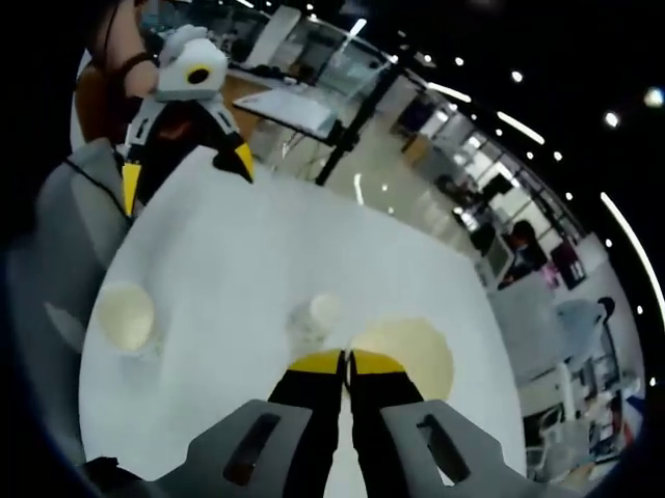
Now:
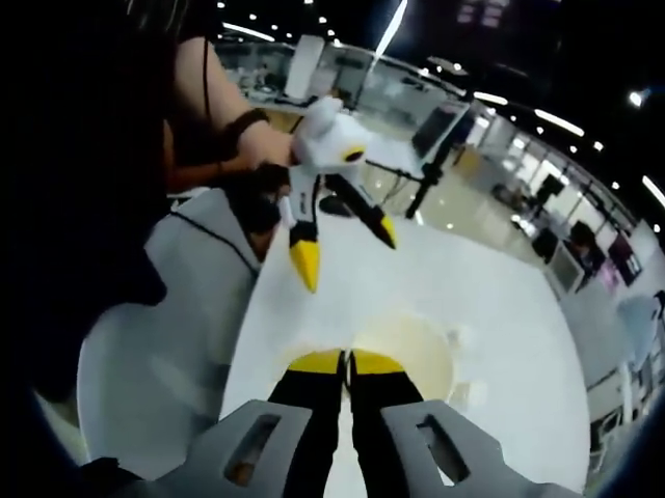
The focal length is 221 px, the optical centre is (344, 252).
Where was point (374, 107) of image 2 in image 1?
[335, 87]
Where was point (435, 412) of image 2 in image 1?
on the gripper
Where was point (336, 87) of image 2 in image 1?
[299, 62]
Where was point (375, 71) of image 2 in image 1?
[345, 51]
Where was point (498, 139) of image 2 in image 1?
[454, 134]
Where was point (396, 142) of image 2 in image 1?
[317, 107]
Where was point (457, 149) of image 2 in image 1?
[407, 136]
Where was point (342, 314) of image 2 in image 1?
[196, 268]
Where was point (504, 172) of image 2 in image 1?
[453, 166]
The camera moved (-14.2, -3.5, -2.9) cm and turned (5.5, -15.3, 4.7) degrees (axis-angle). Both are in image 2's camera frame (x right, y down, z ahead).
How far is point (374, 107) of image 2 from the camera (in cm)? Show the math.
In image 1: (335, 87)
Lens distortion: too large to triangulate
Depth ≈ 476.4 cm
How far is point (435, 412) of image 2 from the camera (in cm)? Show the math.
In image 1: it moves with the camera, so can't triangulate
Depth ≈ 5.0 cm
